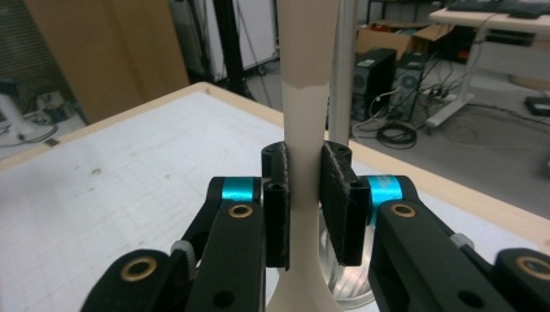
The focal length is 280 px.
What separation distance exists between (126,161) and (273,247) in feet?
1.87

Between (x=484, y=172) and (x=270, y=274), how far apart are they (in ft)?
4.69

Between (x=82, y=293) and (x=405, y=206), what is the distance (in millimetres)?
412

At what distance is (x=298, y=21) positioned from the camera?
77 mm

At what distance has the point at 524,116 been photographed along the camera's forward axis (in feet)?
5.50

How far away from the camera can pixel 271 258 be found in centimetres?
7.7

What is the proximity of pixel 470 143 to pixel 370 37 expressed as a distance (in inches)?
54.36

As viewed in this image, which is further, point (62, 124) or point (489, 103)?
point (62, 124)

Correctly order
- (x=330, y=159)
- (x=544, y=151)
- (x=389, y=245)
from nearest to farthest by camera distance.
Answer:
(x=389, y=245)
(x=330, y=159)
(x=544, y=151)

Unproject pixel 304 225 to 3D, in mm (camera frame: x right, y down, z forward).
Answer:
(10, 25, 100)

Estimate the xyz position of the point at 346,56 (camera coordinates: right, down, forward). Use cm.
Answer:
(5.3, -7.3, 20.9)

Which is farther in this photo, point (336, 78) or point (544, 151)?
point (544, 151)

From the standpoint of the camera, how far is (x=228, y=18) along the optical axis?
1.45 metres

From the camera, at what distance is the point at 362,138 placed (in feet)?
5.49

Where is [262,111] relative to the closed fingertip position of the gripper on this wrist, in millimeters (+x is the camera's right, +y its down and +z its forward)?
(-39, -114, 571)

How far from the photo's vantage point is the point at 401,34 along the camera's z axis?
229.9cm

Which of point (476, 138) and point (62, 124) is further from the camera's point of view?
point (62, 124)

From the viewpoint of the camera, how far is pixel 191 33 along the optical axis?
84.83 inches

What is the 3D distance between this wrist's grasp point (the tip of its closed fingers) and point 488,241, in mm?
359

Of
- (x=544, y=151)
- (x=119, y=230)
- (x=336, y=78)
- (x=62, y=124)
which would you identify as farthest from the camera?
(x=62, y=124)

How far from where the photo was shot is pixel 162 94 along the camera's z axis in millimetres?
2064

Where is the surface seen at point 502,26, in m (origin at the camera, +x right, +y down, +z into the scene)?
(0.911, -0.515, 1.121)

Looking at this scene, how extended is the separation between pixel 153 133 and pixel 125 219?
10.35 inches

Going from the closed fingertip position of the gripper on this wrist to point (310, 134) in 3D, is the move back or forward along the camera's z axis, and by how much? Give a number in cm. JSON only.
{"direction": "back", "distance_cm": 2.2}

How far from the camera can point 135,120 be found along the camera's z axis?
709mm

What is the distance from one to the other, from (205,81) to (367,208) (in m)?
2.35

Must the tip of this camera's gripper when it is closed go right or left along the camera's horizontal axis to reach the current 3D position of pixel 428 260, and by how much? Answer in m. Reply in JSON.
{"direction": "right", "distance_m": 0.020}
